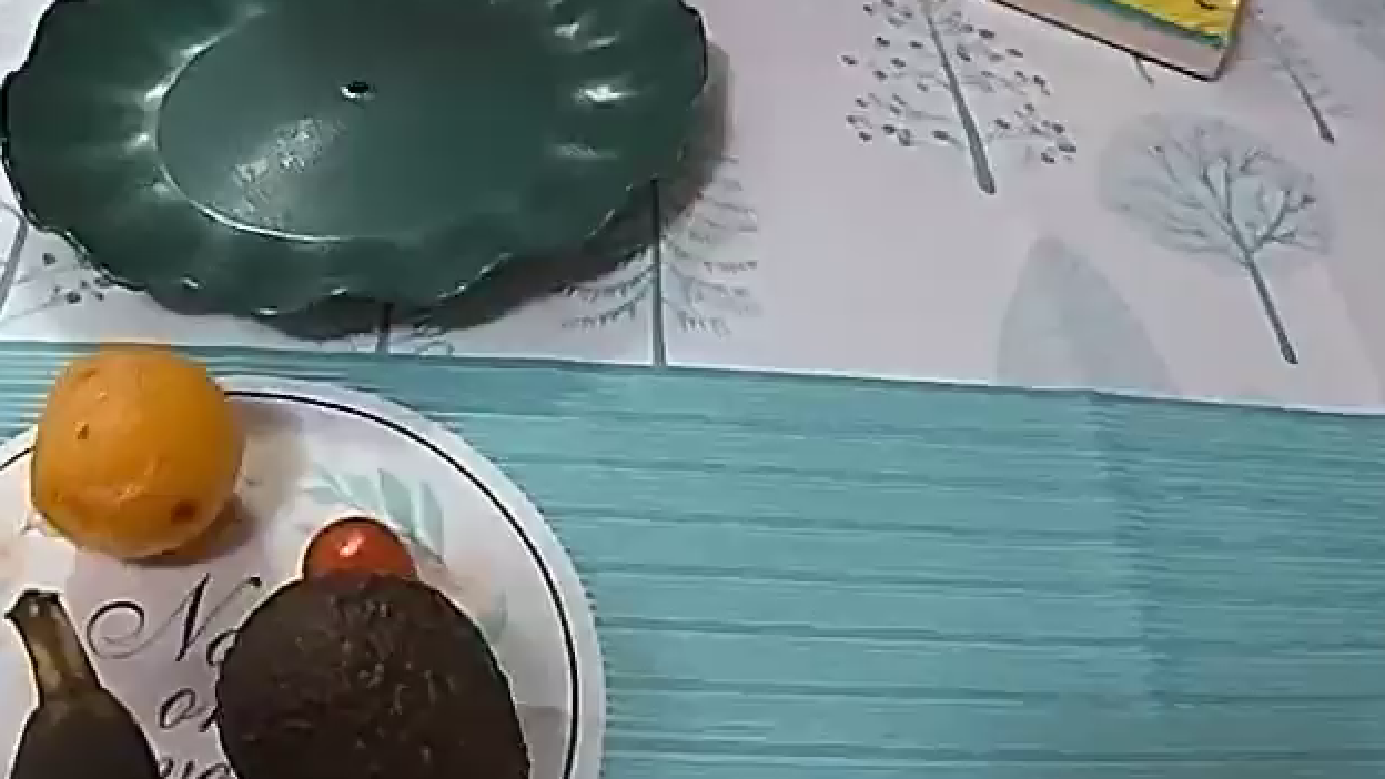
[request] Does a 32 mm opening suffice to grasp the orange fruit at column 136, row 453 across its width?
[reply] Nope
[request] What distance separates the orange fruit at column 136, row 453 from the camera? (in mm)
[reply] Roughly 324 mm
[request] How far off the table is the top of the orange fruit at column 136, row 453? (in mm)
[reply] Roughly 47 mm
